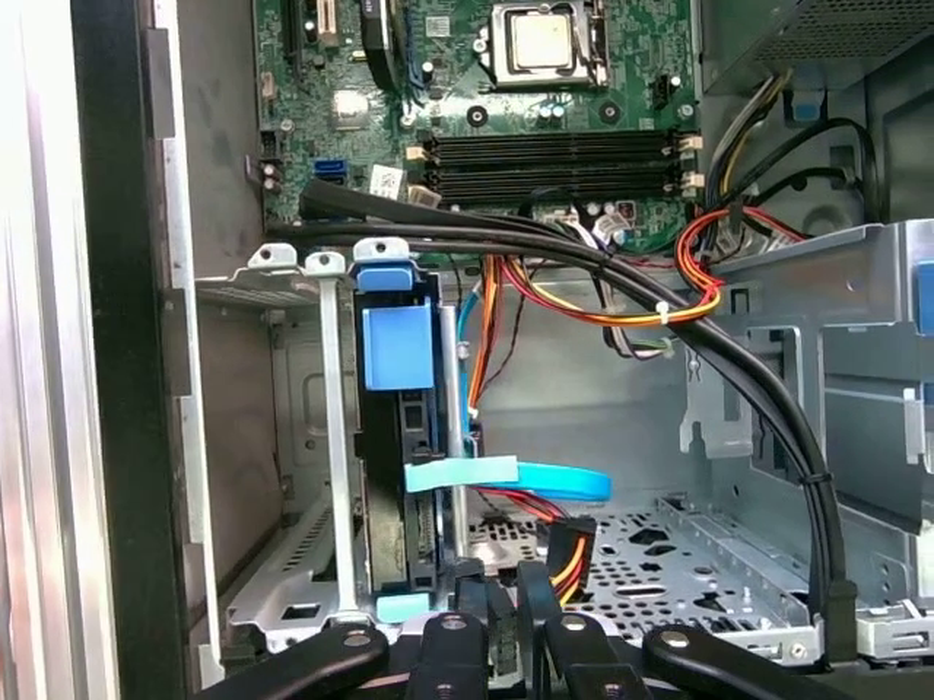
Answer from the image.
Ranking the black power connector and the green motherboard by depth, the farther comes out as the green motherboard.
